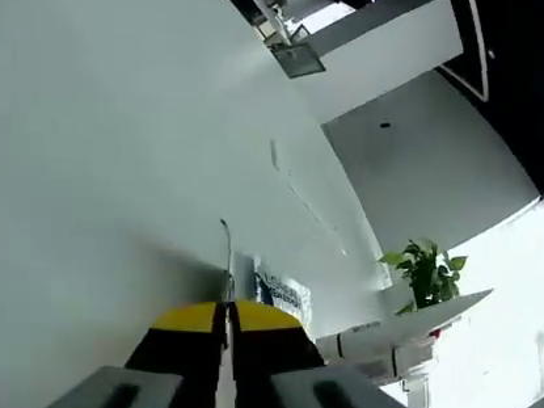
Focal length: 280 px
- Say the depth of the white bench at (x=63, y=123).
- Roughly 0.101 m.
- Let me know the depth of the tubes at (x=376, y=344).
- About 0.208 m from the camera.
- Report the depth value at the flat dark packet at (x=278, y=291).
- Estimated at 0.223 m.
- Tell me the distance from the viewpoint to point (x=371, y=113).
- Roughly 3.292 m from the viewpoint.
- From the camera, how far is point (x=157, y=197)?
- Around 0.147 m.
